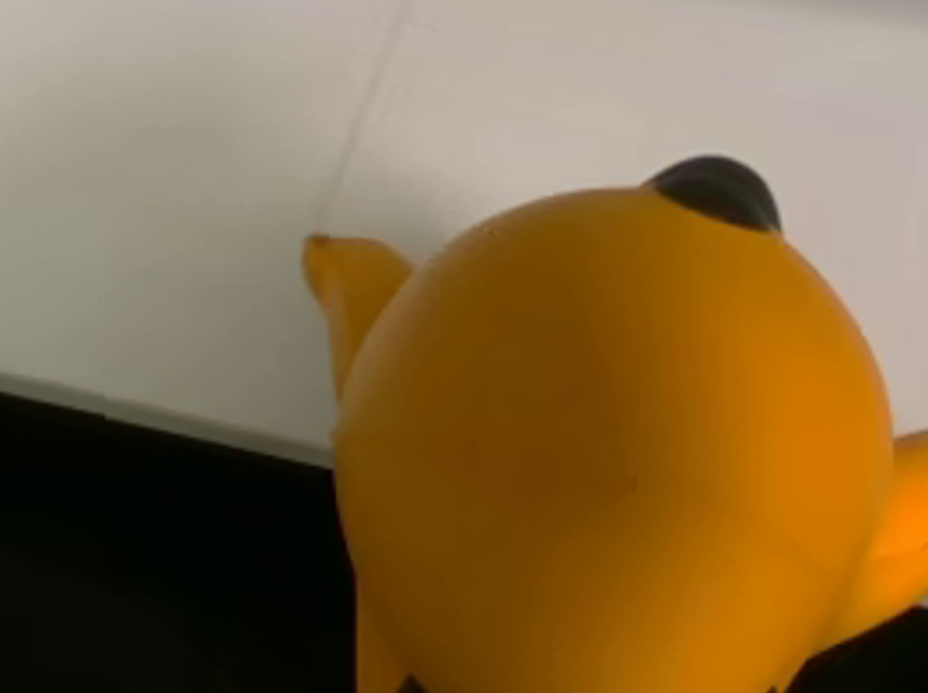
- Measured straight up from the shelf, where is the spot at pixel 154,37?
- About 0.0 cm.
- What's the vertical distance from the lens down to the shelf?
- About 20.4 cm.
